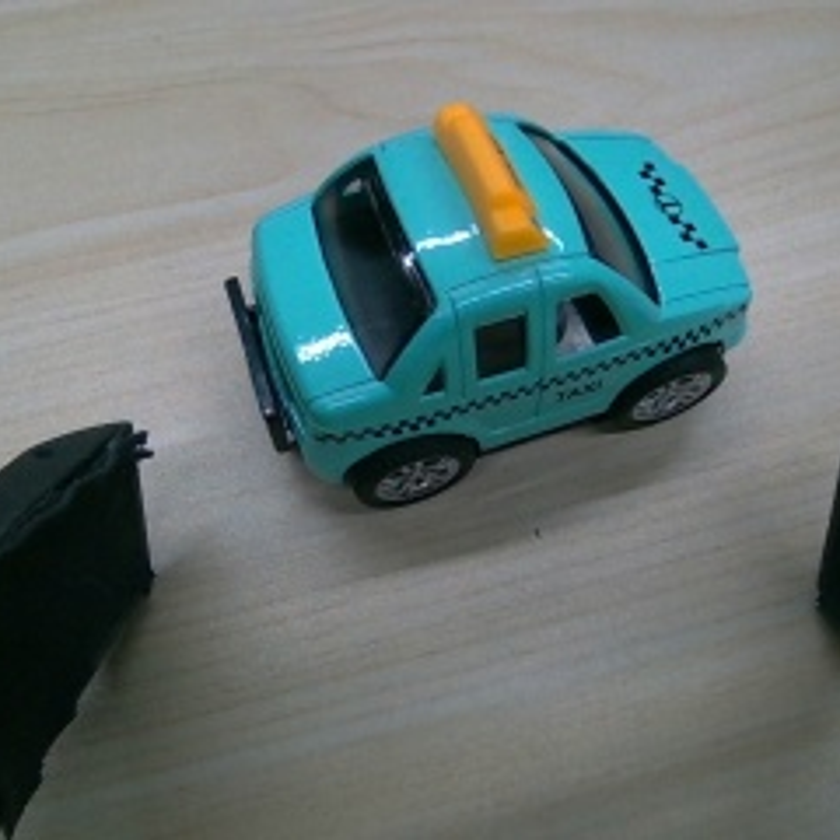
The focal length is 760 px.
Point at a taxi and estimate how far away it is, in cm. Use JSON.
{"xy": [491, 309], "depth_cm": 8.3}
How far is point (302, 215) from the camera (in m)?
0.088
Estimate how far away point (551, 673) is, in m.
0.095
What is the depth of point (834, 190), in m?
0.130
